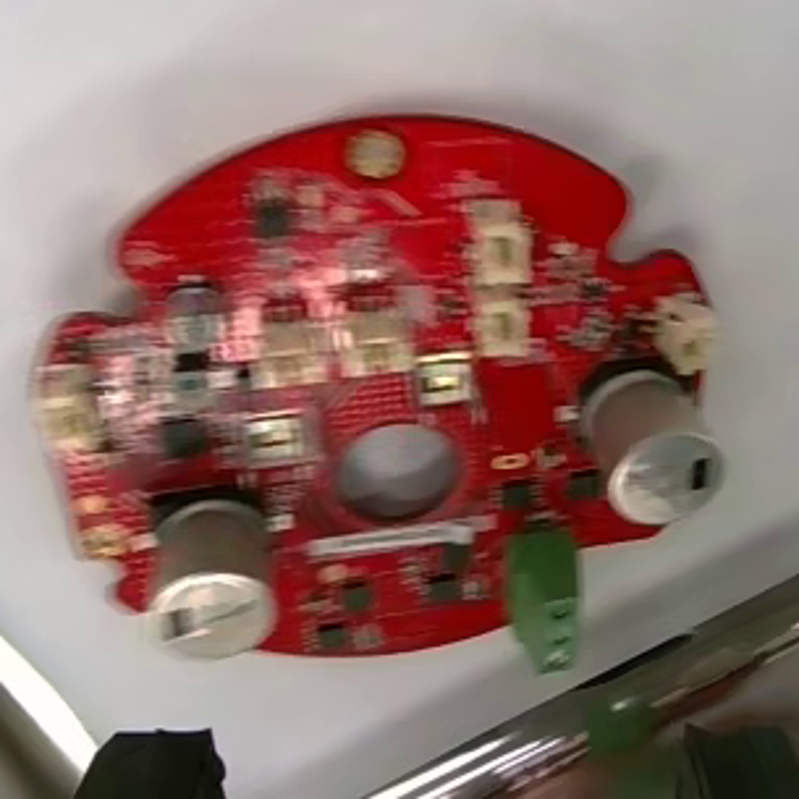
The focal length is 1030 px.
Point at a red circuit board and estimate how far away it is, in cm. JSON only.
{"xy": [488, 292], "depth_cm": 13.3}
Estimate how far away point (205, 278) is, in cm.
12.8
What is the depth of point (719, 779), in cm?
9.3
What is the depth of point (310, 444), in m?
0.143
